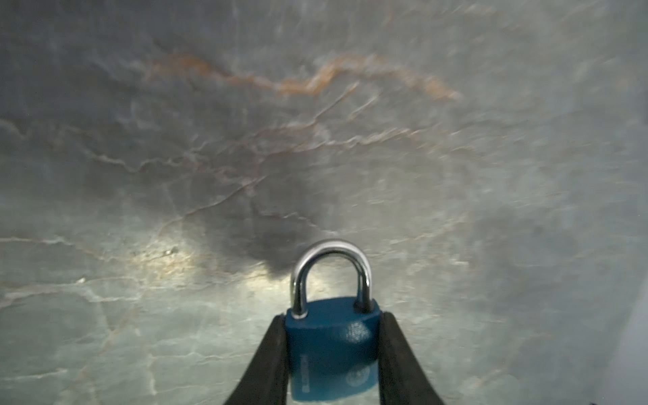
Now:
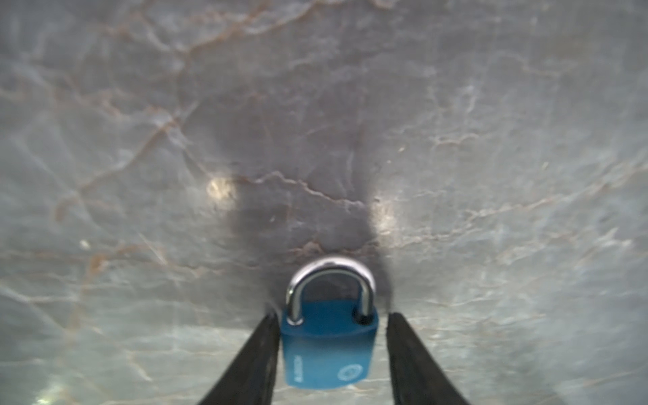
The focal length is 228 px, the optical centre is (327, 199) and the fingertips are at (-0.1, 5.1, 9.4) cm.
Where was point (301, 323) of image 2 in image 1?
[305, 316]
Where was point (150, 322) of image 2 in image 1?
[183, 322]
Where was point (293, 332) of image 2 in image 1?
[298, 325]
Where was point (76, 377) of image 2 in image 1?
[87, 392]
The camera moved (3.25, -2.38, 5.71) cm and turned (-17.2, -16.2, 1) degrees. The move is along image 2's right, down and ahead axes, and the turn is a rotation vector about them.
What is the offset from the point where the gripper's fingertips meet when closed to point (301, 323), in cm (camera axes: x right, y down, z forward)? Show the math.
In image 1: (305, 316)
Lens distortion: small
With the camera's turn undone = (305, 316) rotated by (17.2, 16.2, -1) degrees = (371, 239)
Shift in y = 239 - 323 = -84 px
Pixels from centre = 239 - 199 = 40 px
Depth = (focal length × move down - pixels from centre × move ahead) / shift = (228 × (-2.38) - 40 × 5.71) / (-84) = (-542.64 - 228.4) / (-84) = -771.04 / (-84) = 9.2 cm
Right of the camera ≈ -1.1 cm
Down from the camera ≈ 4.7 cm
From the fingertips = (right, down, depth) - fingertips = (-1.1, 4.7, 9.2) - (-0.1, 5.1, 9.4) = (-1.0, -0.4, -0.2) cm
If I closed now, would that point be between the fingertips? yes
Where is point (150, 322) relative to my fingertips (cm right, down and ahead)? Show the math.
In image 1: (183, 322)
Lens distortion: small
With the camera's turn undone = (183, 322) rotated by (17.2, 16.2, -1) degrees = (272, 237)
Shift in x = 272 - 150 = 122 px
Pixels from centre = 272 - 327 = -55 px
Depth = (focal length × move right - pixels from centre × move ahead) / shift = (228 × 3.25 - (-55) × 5.71) / 122 = (741 - (-314.05)) / 122 = 1055.05 / 122 = 8.6 cm
Right of the camera ≈ -6.7 cm
Down from the camera ≈ 4.4 cm
From the fingertips = (right, down, depth) - fingertips = (-6.7, 4.4, 8.6) - (-0.1, 5.1, 9.4) = (-6.6, -0.7, -0.8) cm
If I closed now, would that point be between the fingertips? no
